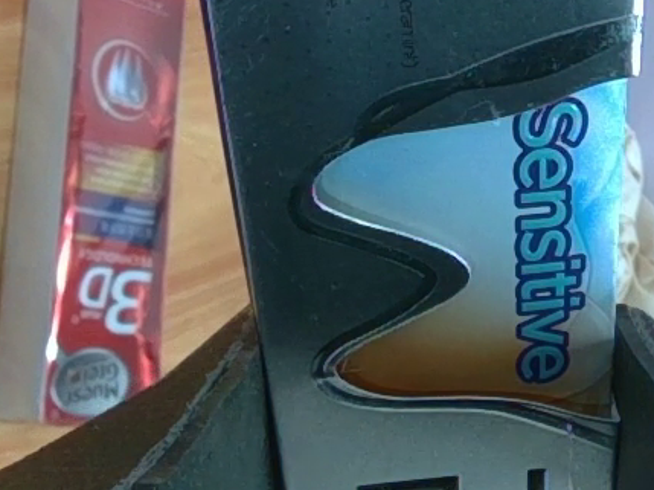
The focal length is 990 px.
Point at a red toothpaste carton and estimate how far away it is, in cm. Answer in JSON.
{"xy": [80, 319], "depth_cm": 40.3}
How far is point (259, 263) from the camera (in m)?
0.118
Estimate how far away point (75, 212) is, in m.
0.405
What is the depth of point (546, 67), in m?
0.111
